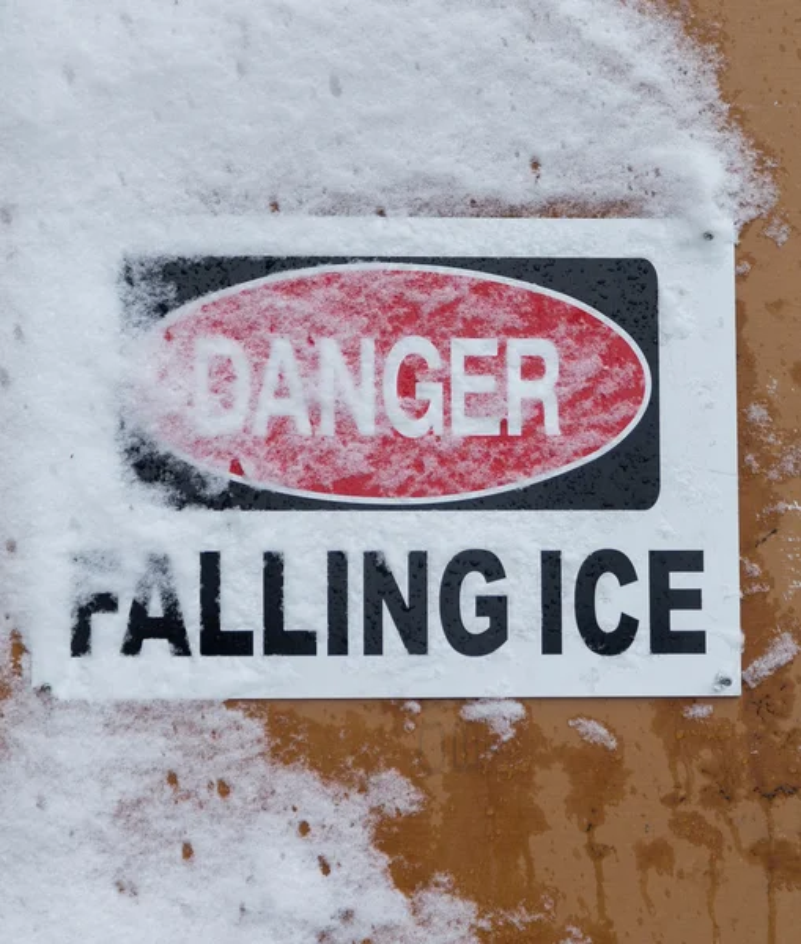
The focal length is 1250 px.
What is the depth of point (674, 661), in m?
0.631
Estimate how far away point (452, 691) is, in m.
0.630
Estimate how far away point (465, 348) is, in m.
0.632
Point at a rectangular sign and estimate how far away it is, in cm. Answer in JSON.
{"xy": [397, 463], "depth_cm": 63.2}
